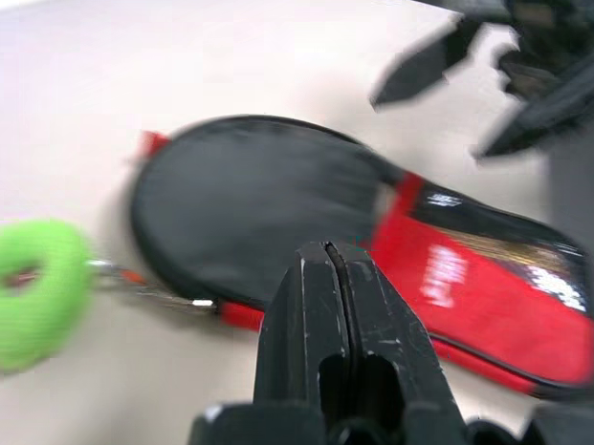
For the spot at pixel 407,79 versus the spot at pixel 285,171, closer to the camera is the spot at pixel 407,79.
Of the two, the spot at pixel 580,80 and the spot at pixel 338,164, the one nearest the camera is the spot at pixel 580,80.
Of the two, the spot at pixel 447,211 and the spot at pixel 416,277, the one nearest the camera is the spot at pixel 416,277.
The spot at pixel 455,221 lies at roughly two hundred forty millimetres from the camera.
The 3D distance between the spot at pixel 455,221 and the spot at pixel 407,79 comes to ninety-three millimetres.
